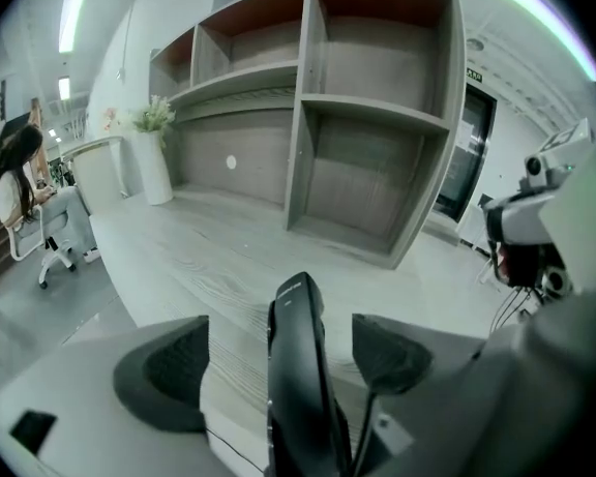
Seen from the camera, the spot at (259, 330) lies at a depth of 17.2 cm.
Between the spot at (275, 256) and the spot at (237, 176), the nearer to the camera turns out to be the spot at (275, 256).
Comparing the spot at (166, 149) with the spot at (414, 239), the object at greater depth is the spot at (166, 149).
